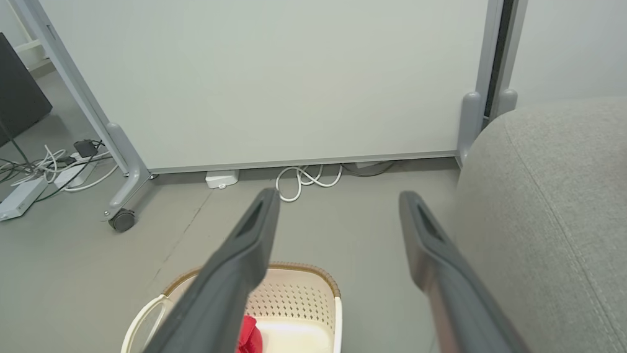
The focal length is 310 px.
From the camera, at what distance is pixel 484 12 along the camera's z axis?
57.3cm

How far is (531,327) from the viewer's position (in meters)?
0.24

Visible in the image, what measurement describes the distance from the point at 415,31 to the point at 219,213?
2.216 feet

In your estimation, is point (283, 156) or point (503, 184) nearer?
point (503, 184)

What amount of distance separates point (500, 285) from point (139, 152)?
38.35 inches

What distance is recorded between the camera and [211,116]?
0.82 m

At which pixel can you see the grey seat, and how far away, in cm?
(578,209), 24.7 cm

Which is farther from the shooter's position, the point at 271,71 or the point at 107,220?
the point at 107,220

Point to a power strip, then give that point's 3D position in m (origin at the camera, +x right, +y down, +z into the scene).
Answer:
[21, 197], at (-0.995, 0.072, 1.072)

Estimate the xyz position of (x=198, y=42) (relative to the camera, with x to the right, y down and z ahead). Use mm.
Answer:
(-258, -300, 703)

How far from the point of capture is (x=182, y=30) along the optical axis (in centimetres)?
69.1

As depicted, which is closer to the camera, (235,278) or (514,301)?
(235,278)

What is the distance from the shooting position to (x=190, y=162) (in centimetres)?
93.6

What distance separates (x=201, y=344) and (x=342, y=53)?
687 millimetres

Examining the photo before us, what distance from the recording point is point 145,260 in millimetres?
777

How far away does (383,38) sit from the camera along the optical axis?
2.089 feet

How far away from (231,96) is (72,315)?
61.0 cm

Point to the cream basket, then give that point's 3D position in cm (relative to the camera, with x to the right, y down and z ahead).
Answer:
(305, 299), at (-1.4, 21.7, 53.0)

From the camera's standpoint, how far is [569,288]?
0.706ft

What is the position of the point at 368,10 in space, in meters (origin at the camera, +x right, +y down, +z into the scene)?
(0.111, -0.337, 0.608)
